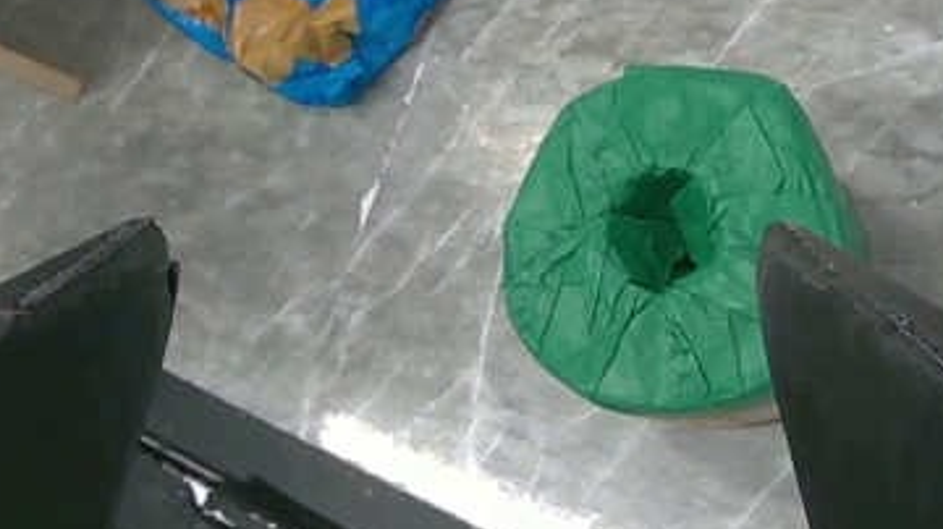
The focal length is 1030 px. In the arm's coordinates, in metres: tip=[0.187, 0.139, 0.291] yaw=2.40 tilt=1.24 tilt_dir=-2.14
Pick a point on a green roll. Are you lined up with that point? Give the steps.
Green roll: pixel (674, 244)
Spot straight below the gripper: (824, 384)
Gap right in the picture ≈ -0.029 m
Gap up in the picture ≈ 0.040 m
Picture right, in the arm's axes = (cos(yaw), sin(yaw)) = (cos(2.40), sin(2.40)) = (-0.737, 0.675)
Picture up, in the arm's axes = (-sin(yaw), cos(yaw)) = (-0.675, -0.737)
Move = gap right * picture right + gap up * picture up = -0.029 * (-0.737, 0.675) + 0.040 * (-0.675, -0.737) = (-0.006, -0.049) m
Goal = tip + move = (0.187, 0.139) + (-0.006, -0.049) = (0.181, 0.090) m
Length of the move = sqrt((-0.006)^2 + (-0.049)^2) = 0.049 m
Lined up (within 0.02 m)? 0.049 >= 0.02, so no
